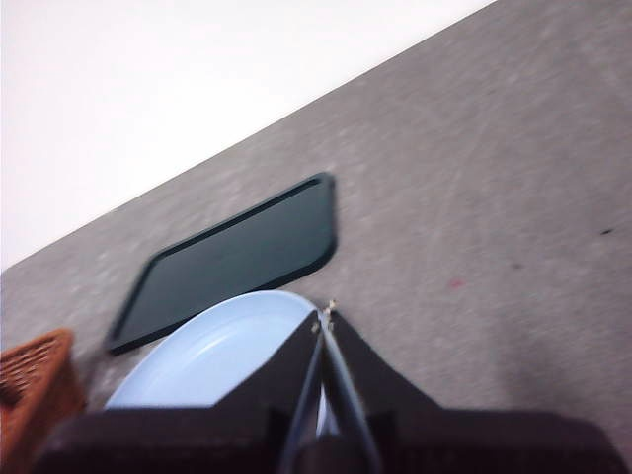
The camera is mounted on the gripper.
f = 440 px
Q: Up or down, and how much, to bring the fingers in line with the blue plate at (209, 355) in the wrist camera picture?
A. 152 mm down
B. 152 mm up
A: A. 152 mm down
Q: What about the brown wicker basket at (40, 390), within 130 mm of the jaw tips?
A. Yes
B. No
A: B. No
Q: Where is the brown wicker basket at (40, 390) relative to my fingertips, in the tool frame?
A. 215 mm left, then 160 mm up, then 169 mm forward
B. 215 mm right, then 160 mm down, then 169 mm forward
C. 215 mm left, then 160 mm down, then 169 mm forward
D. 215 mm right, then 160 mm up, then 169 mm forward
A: C. 215 mm left, then 160 mm down, then 169 mm forward
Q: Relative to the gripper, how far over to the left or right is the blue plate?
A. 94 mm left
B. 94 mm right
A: A. 94 mm left
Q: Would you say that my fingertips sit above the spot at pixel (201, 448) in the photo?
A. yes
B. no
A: A. yes
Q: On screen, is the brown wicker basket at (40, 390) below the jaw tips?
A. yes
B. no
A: A. yes
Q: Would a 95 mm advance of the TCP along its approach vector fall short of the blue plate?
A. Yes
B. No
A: A. Yes
